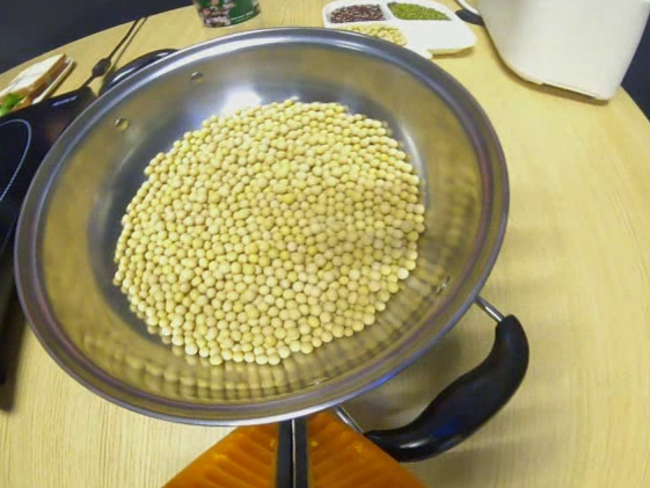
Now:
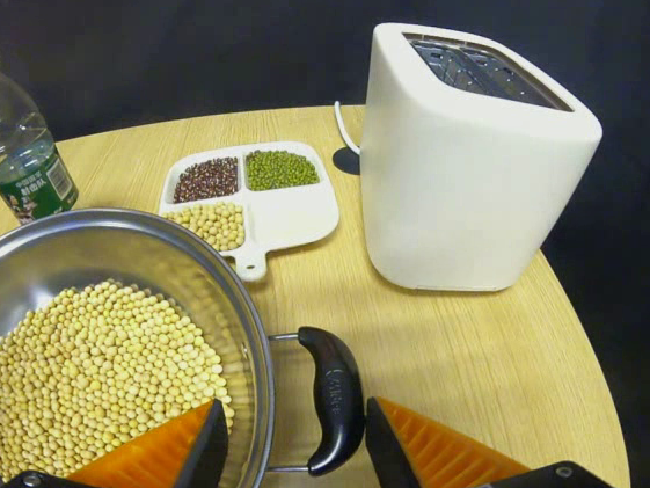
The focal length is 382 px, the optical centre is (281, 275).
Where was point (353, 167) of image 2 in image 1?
[475, 19]
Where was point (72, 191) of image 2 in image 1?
[262, 12]
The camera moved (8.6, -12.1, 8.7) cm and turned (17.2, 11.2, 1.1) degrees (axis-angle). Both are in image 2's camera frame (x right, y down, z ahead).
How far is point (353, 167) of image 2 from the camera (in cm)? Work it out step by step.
Same point in image 1: (475, 19)
Lens distortion: too large to triangulate
Depth by eye ≈ 37.6 cm
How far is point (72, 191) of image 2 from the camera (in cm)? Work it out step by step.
Same point in image 1: (262, 12)
Lens distortion: too large to triangulate
Depth by eye ≈ 28.3 cm
